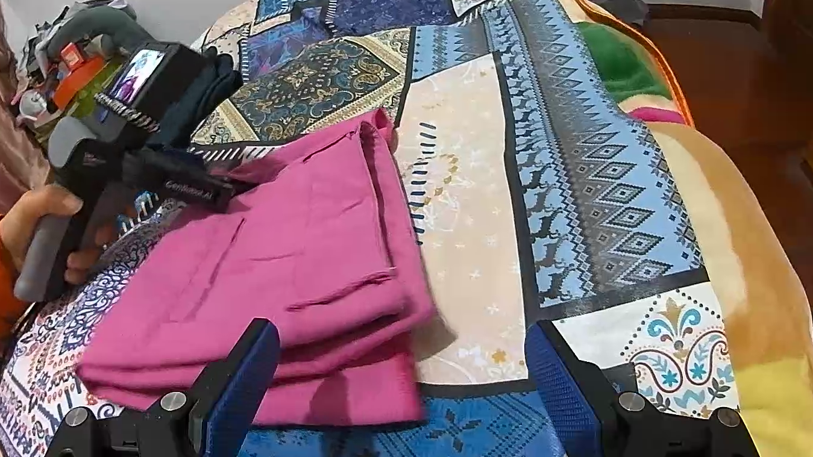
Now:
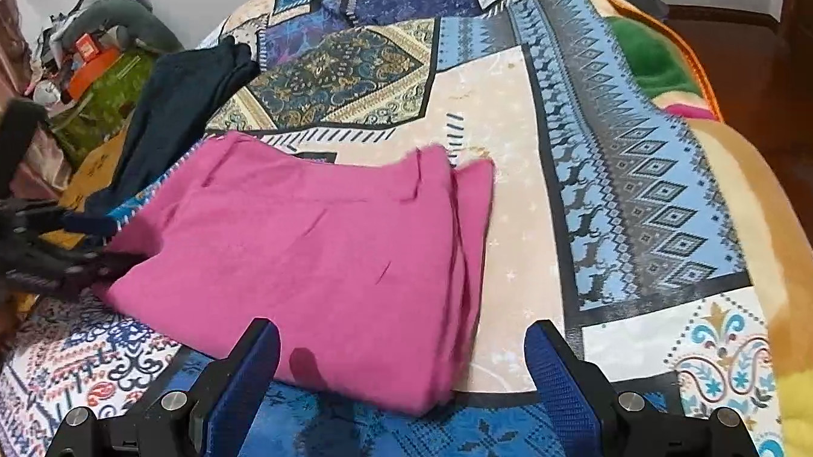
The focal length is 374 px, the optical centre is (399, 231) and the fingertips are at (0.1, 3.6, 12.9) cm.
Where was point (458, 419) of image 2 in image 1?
[426, 409]
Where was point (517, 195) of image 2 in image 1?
[483, 200]
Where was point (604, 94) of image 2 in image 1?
[572, 100]
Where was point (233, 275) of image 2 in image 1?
[220, 281]
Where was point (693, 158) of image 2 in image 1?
[652, 161]
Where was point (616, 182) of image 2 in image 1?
[575, 185]
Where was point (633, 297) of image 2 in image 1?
[590, 294]
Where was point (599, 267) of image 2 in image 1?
[558, 267]
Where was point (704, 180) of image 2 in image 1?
[662, 182]
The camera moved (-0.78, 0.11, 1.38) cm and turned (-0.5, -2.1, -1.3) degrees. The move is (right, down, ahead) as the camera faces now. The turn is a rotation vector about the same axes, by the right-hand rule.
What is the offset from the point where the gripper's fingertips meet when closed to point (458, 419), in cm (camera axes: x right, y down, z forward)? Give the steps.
Same point in image 1: (426, 409)
Lens distortion: too large to triangulate
Estimated depth ~ 12.8 cm
Right of the camera ~ 2.2 cm
Down from the camera ~ 7.2 cm
Offset = (right, down, depth) - fingertips = (2.2, 7.2, 12.8) - (0.1, 3.6, 12.9) = (2.1, 3.6, -0.1) cm
Is that point where the fingertips would close? no
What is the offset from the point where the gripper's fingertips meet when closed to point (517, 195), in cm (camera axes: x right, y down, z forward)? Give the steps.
Same point in image 1: (483, 200)
Lens distortion: too large to triangulate
Estimated depth ~ 19.4 cm
Right of the camera ~ 6.4 cm
Down from the camera ~ -1.9 cm
Offset = (right, down, depth) - fingertips = (6.4, -1.9, 19.4) - (0.1, 3.6, 12.9) = (6.3, -5.5, 6.5) cm
Is that point where the fingertips would close? no
